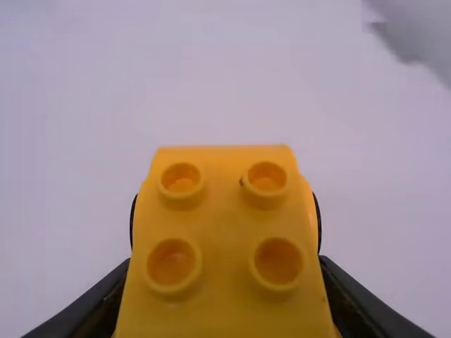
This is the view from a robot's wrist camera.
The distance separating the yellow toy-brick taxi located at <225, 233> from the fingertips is 39 mm.
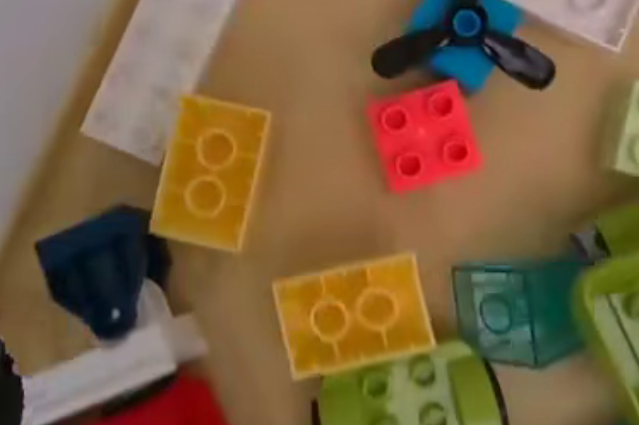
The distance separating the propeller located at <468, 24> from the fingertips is 154 mm.
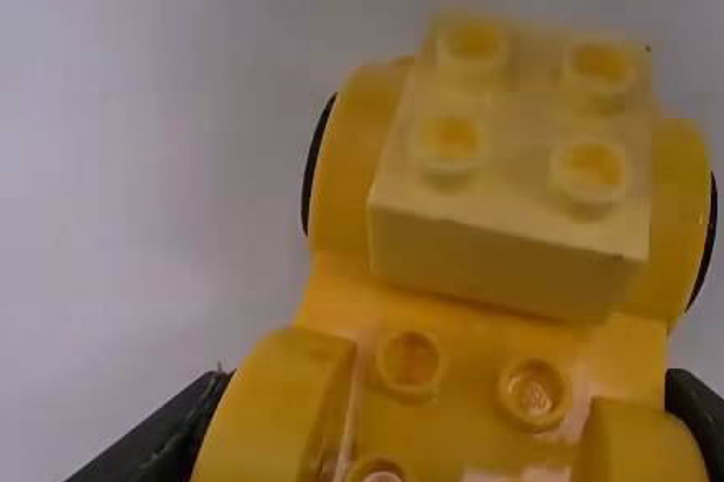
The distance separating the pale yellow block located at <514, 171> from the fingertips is 42 mm.
